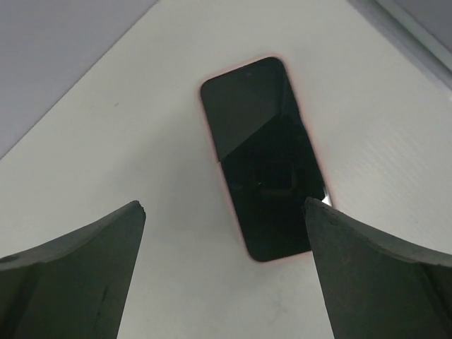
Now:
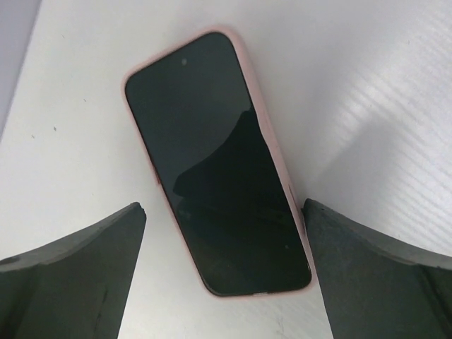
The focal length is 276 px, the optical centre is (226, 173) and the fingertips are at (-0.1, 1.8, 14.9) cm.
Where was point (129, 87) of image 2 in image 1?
[204, 87]
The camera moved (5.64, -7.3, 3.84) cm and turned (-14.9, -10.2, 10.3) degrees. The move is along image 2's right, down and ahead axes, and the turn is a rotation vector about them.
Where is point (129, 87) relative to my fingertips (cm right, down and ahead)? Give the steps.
In image 1: (204, 87)
Lens distortion: small
Without the rotation = (204, 87) rotated by (14.9, 10.2, -10.3) degrees = (230, 2)
Shift in x = 230 - 129 = 101 px
Pixels from centre = 230 - 226 = 4 px
Depth = (focal length * move right - pixels from centre * move ahead) / shift = (276 * 5.64 - 4 * 3.84) / 101 = (1556.64 - 15.36) / 101 = 1541.28 / 101 = 15.3 cm
Right of the camera = (x - centre x) * depth / focal length = (129 - 226) * 15.3 / 276 = -5.4 cm
Down from the camera = (y - centre y) * depth / focal length = (87 - 173) * 15.3 / 276 = -4.8 cm
Offset = (right, down, depth) - fingertips = (-5.4, -4.8, 15.3) - (-0.1, 1.8, 14.9) = (-5.3, -6.6, 0.4) cm
Between the fingers? no
